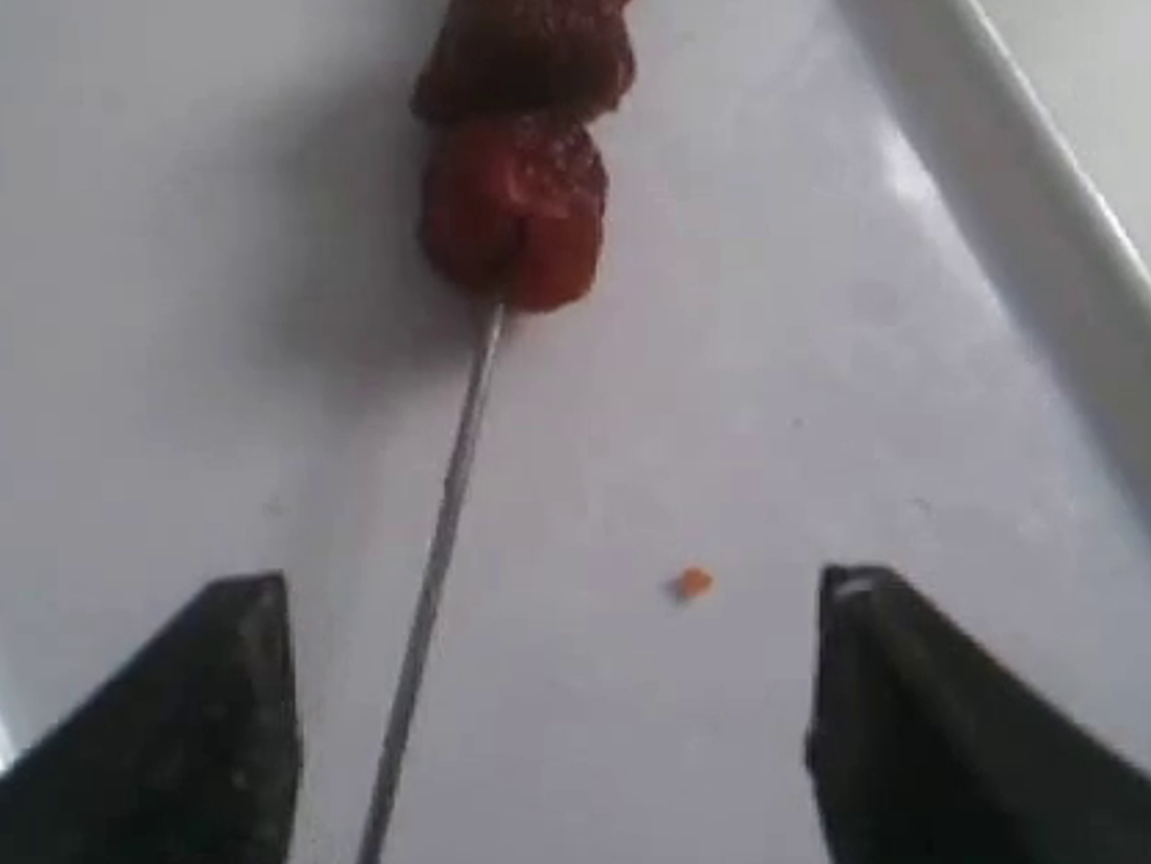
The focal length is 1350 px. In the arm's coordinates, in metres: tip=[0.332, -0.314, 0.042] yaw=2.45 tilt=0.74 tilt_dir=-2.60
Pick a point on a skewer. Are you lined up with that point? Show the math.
Skewer: pixel (368, 859)
Going straight down, the gripper lands at: (415, 702)
Error right in the picture: about -0.005 m
Error up in the picture: about -0.017 m
Picture right, in the arm's axes = (cos(yaw), sin(yaw)) = (cos(2.45), sin(2.45)) = (-0.770, 0.638)
Picture up, in the arm's axes = (-sin(yaw), cos(yaw)) = (-0.638, -0.770)
Move = error right * picture right + error up * picture up = -0.005 * (-0.770, 0.638) + (-0.017) * (-0.638, -0.770) = (0.015, 0.010) m
Target = tip + move = (0.332, -0.314) + (0.015, 0.010) = (0.347, -0.304) m
Length of the move = sqrt(0.015^2 + 0.010^2) = 0.018 m
Lined up (within 0.02 m)? 0.018 < 0.02, so yes
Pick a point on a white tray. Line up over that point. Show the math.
White tray: pixel (51, 4)
Going straight down, the gripper lands at: (415, 702)
Error right in the picture: about -0.054 m
Error up in the picture: about 0.094 m
Picture right, in the arm's axes = (cos(yaw), sin(yaw)) = (cos(2.45), sin(2.45)) = (-0.770, 0.638)
Picture up, in the arm's axes = (-sin(yaw), cos(yaw)) = (-0.638, -0.770)
Move = error right * picture right + error up * picture up = -0.054 * (-0.770, 0.638) + 0.094 * (-0.638, -0.770) = (-0.018, -0.107) m
Target = tip + move = (0.332, -0.314) + (-0.018, -0.107) = (0.314, -0.421) m
Length of the move = sqrt((-0.018)^2 + (-0.107)^2) = 0.109 m
Already lined up (within 0.02 m)? 0.109 >= 0.02, so no
